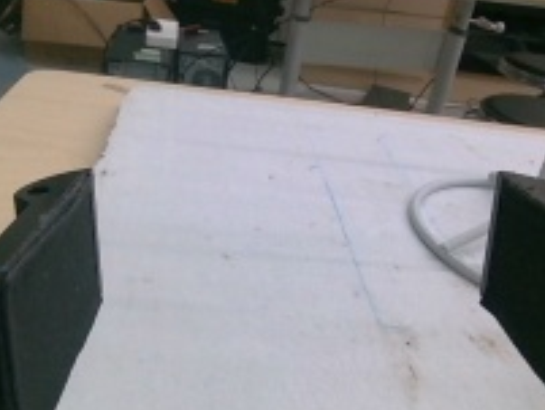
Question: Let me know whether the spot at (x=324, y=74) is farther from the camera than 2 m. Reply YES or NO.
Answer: YES

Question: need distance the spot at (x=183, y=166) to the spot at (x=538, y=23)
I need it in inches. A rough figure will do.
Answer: Somewhere around 112 in.

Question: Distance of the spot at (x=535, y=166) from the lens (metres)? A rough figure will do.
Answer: 0.43 m.

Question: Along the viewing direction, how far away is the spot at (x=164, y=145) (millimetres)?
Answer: Somewhere near 360 mm.

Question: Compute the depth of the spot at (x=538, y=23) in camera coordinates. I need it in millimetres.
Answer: Estimated at 2748 mm.

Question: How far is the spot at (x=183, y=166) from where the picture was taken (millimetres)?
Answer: 339 mm or so.

